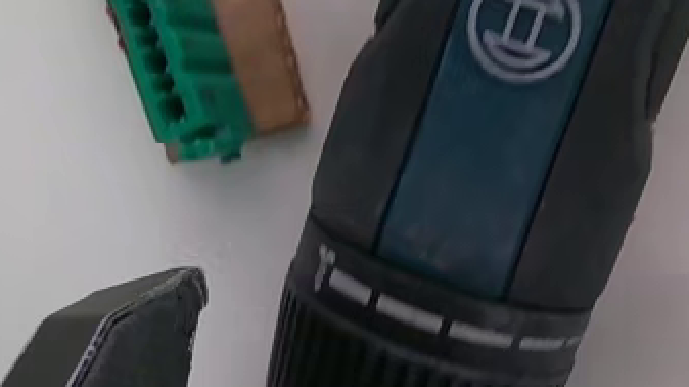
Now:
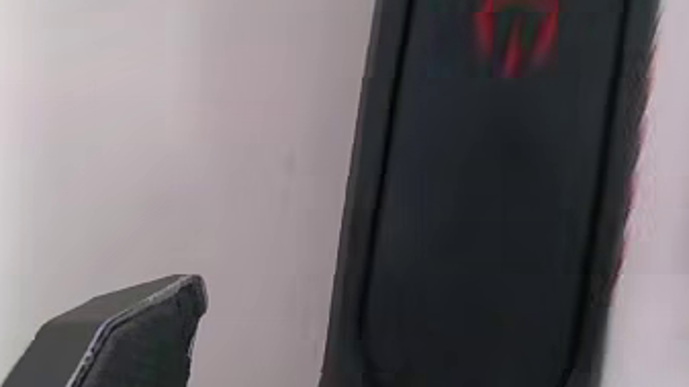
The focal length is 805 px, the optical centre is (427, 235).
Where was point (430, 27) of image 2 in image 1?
moved
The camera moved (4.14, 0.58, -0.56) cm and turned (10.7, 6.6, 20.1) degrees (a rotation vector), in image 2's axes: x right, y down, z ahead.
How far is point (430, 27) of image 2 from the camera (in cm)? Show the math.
Match in image 1: it moved, so can't triangulate
Depth: about 8.9 cm
